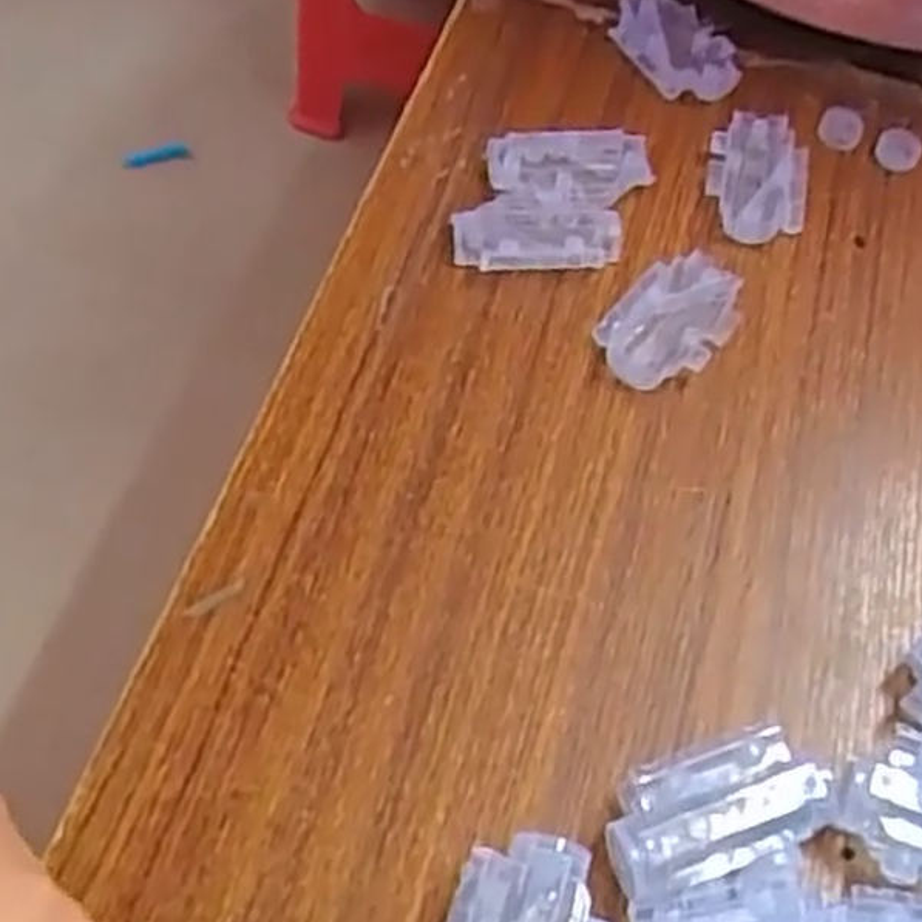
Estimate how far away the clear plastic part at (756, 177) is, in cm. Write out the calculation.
Endpoints: (754, 112), (754, 245)
Actual span ≈ 5.9 cm
Span in the image = 245 - 112 = 133 px
Focal length ≈ 1180 px
Distance = focal length · actual span / span in the image = 1180 · 5.9 / 133 = 52.3 cm
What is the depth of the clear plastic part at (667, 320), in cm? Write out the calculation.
Endpoints: (723, 268), (619, 381)
Actual span ≈ 6.3 cm
Span in the image = √((723 - 619)² + (381 - 268)²) = 154 px
Distance = focal length · actual span / span in the image = 1180 · 6.3 / 154 = 48.3 cm
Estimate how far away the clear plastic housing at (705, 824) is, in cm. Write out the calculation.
Endpoints: (606, 850), (833, 774)
Actual span ≈ 7.3 cm
Span in the image = √((833 - 606)² + (850 - 774)²) = 239 px
Distance = focal length · actual span / span in the image = 1180 · 7.3 / 239 = 36.0 cm
